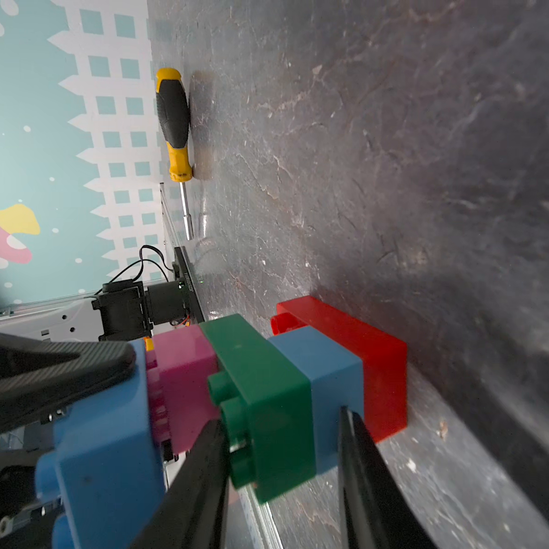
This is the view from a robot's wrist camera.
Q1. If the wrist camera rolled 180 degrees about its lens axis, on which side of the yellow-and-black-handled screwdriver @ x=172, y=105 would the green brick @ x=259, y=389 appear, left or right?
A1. left

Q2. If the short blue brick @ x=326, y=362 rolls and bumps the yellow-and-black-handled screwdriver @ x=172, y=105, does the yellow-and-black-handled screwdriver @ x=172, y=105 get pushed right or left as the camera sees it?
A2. left

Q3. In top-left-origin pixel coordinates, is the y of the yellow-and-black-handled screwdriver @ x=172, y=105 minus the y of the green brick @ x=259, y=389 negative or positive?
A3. negative

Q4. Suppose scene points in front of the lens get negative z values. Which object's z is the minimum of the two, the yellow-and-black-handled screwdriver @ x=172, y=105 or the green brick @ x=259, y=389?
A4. the yellow-and-black-handled screwdriver

